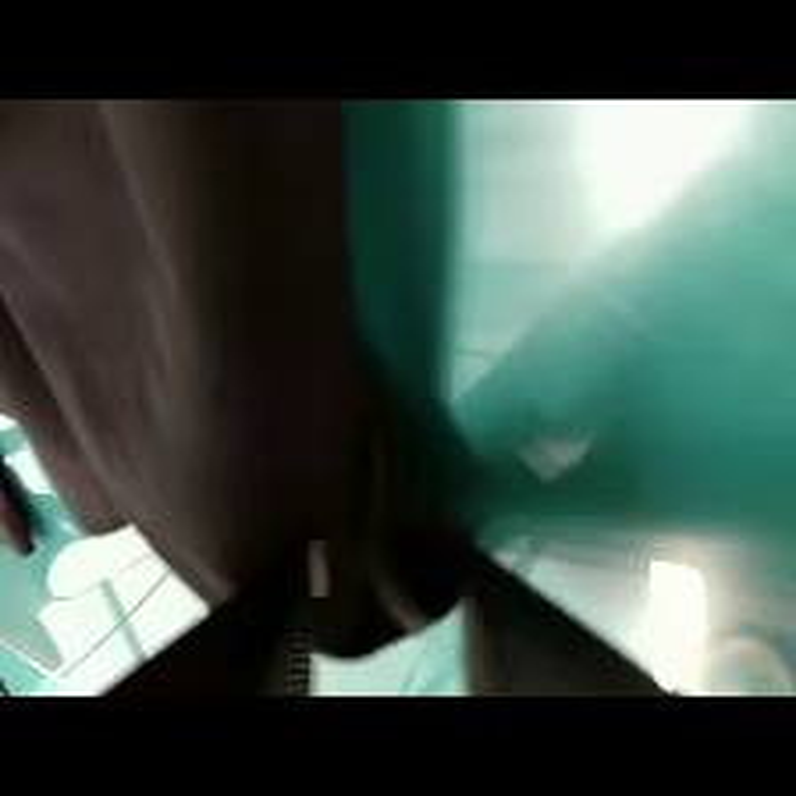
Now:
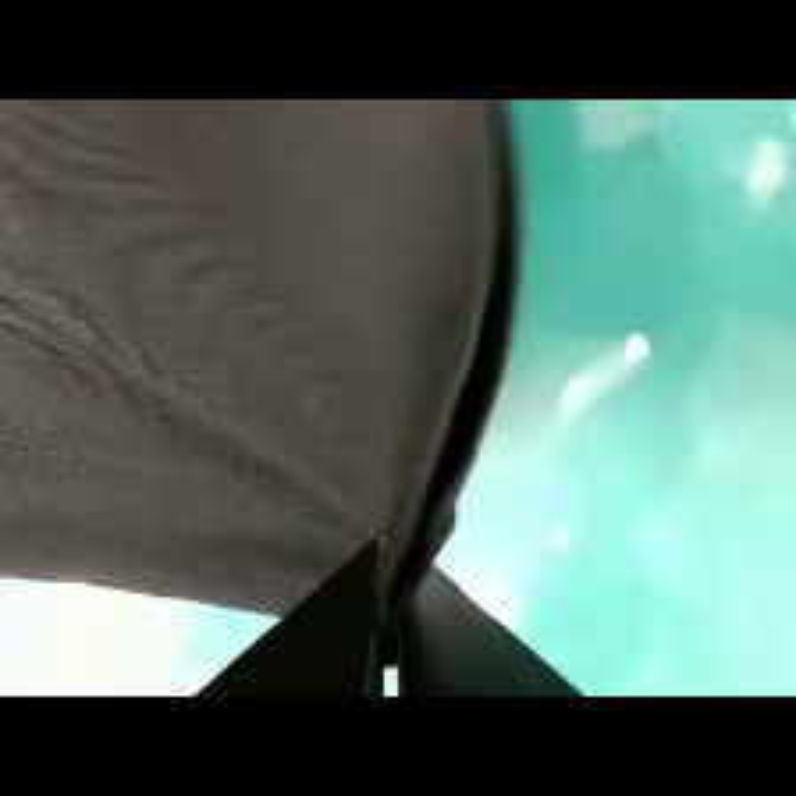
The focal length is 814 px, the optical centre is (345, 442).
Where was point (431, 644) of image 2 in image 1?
on the gripper
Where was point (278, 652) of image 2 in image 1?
on the gripper
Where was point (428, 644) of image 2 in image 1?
on the gripper
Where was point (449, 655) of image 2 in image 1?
on the gripper
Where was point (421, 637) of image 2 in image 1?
on the gripper
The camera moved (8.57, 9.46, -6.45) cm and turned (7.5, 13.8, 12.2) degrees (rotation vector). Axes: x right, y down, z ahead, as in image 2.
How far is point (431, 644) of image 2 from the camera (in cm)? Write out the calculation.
Same point in image 1: it moves with the camera, so can't triangulate
Estimated depth: about 12.2 cm
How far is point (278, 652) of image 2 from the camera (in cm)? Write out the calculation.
Same point in image 1: it moves with the camera, so can't triangulate
Estimated depth: about 9.8 cm
